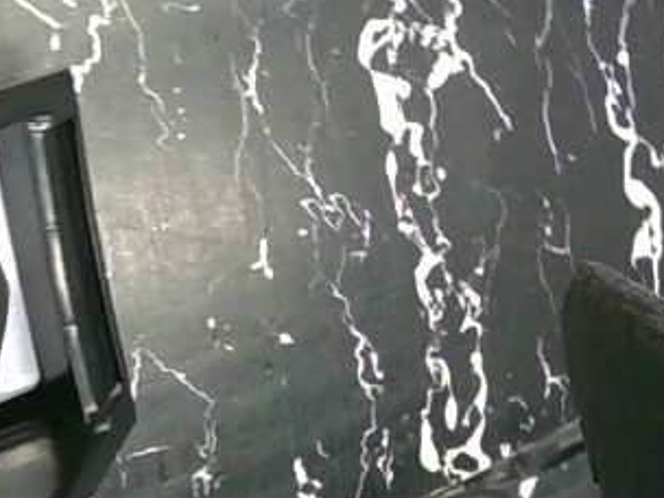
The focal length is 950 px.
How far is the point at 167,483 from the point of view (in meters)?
0.37

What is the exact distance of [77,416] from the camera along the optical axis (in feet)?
0.95

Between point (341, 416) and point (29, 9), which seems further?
point (341, 416)

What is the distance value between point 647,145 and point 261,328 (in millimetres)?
230

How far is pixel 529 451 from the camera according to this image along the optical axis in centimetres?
47.5

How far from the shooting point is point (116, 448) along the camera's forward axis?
0.30 meters

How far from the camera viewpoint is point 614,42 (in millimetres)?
454

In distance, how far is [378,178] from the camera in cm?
39.2

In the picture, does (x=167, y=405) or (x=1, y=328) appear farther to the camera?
(x=167, y=405)

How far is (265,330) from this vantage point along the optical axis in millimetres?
377

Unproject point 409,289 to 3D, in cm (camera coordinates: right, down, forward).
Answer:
(3.3, 1.7, 41.3)

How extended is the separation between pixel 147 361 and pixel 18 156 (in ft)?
0.33

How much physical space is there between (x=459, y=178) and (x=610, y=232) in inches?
4.11

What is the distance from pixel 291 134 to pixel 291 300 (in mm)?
66

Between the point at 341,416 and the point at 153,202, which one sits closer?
the point at 153,202

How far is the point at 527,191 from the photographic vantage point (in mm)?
441

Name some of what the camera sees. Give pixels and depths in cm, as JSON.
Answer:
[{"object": "black tray", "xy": [64, 250], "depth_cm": 29.0}]

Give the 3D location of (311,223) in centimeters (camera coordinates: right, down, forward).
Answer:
(-0.9, -1.1, 37.8)
